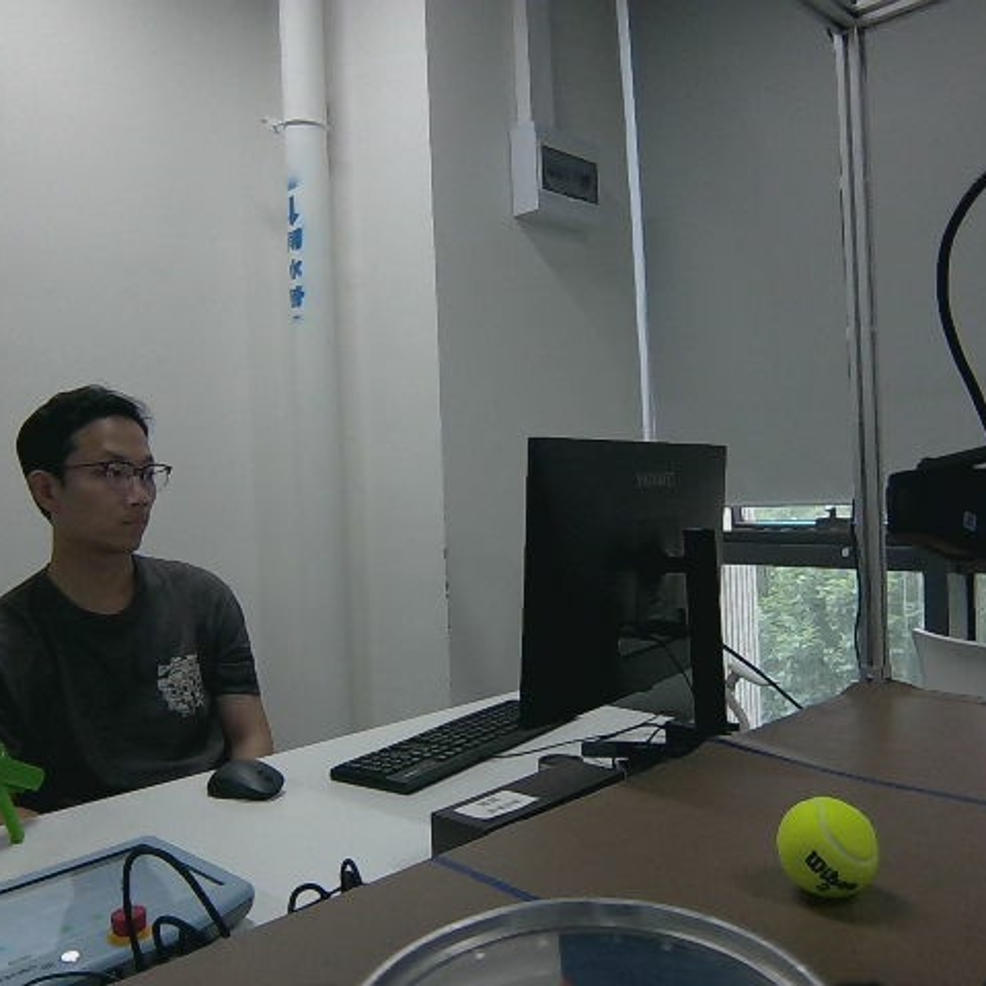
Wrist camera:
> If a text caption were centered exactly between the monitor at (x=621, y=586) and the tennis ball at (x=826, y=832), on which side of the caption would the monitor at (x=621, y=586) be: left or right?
left
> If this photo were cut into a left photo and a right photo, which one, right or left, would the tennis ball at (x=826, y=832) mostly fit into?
right
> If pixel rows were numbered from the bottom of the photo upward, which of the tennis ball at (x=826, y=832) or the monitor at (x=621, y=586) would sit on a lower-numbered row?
the tennis ball
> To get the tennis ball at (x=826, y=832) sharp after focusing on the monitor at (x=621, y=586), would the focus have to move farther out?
no
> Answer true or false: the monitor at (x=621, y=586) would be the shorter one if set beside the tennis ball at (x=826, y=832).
false
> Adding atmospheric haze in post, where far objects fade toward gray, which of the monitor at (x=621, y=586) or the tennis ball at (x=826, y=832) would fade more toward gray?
the monitor
